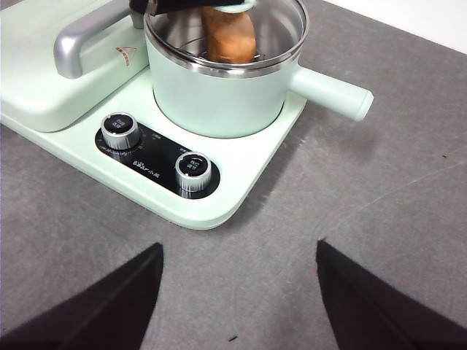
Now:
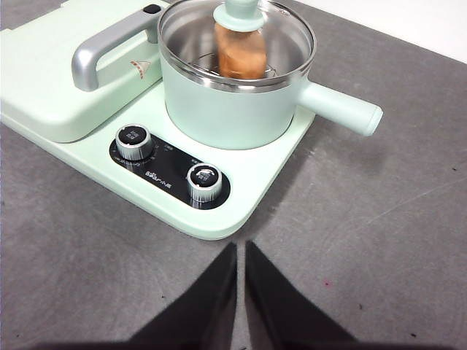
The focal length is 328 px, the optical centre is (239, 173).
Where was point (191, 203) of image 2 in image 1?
[180, 193]
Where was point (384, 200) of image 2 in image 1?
[375, 188]
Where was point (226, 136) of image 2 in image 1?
[215, 124]
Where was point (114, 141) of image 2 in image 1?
[100, 129]
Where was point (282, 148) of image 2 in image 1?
[273, 136]
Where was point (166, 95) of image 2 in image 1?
[154, 82]
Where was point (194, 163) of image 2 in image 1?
[183, 152]
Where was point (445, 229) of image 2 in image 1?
[435, 216]
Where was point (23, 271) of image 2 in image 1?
[9, 264]
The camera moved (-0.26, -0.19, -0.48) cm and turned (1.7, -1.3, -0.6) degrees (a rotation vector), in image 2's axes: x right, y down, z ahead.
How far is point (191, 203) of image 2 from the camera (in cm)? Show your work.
Match in image 1: (180, 193)
Lens distortion: small
Without the rotation = (180, 193) rotated by (-1.7, 1.3, 0.6) degrees = (187, 202)
Parallax in x = 187 - 191 = -4 px, too small to triangulate
Depth ≈ 30.6 cm
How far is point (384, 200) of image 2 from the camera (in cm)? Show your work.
Match in image 1: (375, 188)
Lens distortion: small
Without the rotation = (375, 188) rotated by (-1.7, 1.3, 0.6) degrees = (384, 199)
Parallax in y = 199 - 200 = -1 px, too small to triangulate
Depth ≈ 40.2 cm
